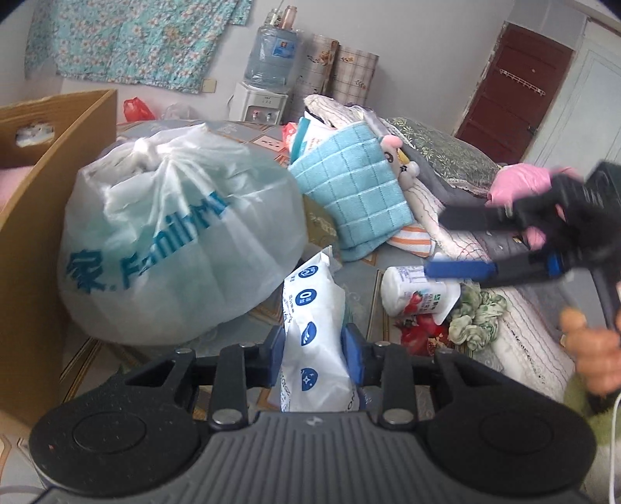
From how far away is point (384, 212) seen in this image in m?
0.356

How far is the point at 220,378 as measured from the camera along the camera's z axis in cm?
7.7

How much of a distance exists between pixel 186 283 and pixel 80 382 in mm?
119

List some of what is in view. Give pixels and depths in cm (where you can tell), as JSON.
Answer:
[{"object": "green scrunchie", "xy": [477, 318], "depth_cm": 30.7}, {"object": "white yogurt bottle", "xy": [411, 290], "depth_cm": 28.2}, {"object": "brown cardboard box", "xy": [35, 194]}, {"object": "big white tied plastic bag", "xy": [174, 240], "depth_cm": 16.7}, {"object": "blue checked towel", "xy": [353, 194], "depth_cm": 35.5}, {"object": "striped orange cloth", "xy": [411, 240], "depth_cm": 37.8}]

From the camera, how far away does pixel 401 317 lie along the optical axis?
0.305 meters

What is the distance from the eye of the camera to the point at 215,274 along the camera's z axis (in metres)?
0.183

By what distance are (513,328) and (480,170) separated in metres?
0.615

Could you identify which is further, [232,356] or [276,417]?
[232,356]

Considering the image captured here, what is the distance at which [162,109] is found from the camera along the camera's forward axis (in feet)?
4.633

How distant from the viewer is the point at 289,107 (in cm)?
165.5

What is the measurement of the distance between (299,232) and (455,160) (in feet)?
2.036

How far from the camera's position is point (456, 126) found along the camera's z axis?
221.2 cm

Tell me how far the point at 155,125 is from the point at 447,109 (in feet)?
8.019

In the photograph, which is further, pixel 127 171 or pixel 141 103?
pixel 141 103

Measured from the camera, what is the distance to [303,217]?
0.828 feet

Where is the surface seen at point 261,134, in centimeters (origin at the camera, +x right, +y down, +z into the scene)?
(-10.4, -25.6, 52.7)

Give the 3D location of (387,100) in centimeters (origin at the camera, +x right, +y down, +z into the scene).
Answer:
(53.4, -120.5, 185.3)

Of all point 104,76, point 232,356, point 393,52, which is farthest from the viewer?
point 393,52
